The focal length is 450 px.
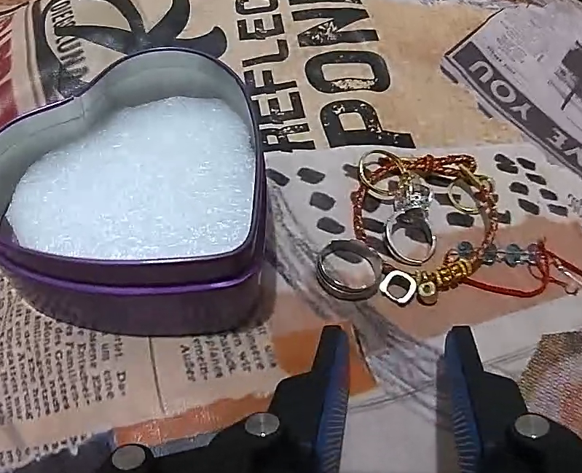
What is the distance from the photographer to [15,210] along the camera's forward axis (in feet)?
0.413

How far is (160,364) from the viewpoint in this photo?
4.70 inches

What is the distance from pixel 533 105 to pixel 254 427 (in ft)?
0.740

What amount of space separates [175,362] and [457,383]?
0.075 meters

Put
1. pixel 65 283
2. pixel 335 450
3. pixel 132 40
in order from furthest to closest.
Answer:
1. pixel 132 40
2. pixel 65 283
3. pixel 335 450

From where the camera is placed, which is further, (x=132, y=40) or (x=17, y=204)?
(x=132, y=40)

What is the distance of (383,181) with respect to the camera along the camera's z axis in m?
0.175

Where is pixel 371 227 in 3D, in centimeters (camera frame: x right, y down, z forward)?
(2.9, -0.3, 16.2)

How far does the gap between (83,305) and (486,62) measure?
23.1 cm

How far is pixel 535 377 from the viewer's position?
0.125 meters

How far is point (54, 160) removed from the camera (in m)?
0.137

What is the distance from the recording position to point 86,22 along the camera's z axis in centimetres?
20.3

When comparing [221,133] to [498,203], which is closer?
[221,133]

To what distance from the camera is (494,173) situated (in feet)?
0.613

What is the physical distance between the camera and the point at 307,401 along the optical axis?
9.1cm

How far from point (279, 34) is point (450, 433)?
0.193 metres

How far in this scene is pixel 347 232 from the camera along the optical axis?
159mm

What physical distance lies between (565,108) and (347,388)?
216 mm

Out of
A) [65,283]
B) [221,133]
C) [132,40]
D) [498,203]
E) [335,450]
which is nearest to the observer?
[335,450]

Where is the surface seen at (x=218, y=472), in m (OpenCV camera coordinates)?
(-0.015, 0.041, 0.070)

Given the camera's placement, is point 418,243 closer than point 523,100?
Yes

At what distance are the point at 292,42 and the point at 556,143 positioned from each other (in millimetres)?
149

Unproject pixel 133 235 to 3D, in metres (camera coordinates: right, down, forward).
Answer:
(-0.045, 0.000, 0.121)
